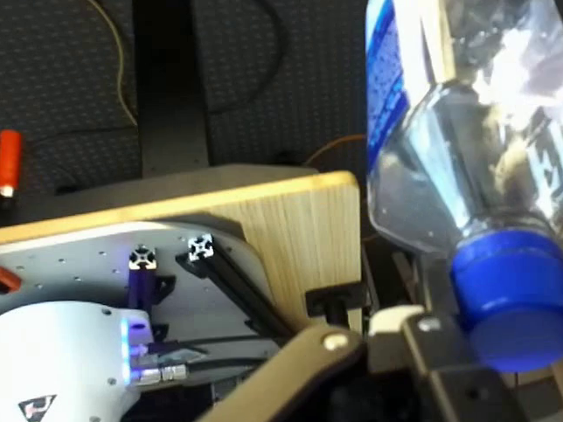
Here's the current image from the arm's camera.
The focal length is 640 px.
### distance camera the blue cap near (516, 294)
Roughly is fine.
14 cm

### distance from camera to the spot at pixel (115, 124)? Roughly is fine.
160 cm

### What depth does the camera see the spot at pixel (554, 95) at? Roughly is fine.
17 cm

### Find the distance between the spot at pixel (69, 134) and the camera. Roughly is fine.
161 cm

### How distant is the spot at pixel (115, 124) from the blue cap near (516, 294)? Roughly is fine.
155 cm

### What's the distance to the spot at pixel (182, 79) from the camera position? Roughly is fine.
87 cm

